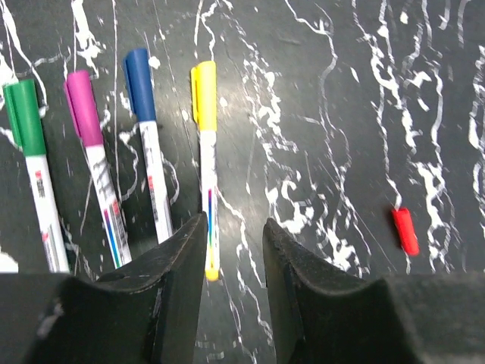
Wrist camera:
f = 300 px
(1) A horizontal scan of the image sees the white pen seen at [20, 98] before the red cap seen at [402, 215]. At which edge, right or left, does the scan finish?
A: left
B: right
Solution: B
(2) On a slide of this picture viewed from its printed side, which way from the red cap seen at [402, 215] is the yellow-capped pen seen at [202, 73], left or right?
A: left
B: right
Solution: A
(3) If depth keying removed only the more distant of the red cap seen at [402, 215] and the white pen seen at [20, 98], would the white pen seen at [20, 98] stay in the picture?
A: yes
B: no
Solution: A
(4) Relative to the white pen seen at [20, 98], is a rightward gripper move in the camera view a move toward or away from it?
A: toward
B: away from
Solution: B
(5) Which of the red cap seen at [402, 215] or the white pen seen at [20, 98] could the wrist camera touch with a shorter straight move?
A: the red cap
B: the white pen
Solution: B
